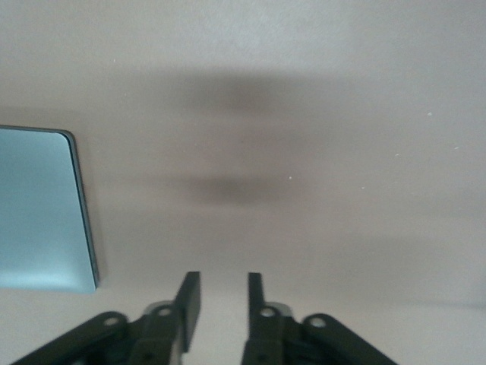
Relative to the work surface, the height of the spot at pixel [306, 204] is 0.000 m.
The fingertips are 0.165 m off the work surface.
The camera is 0.290 m above the work surface.
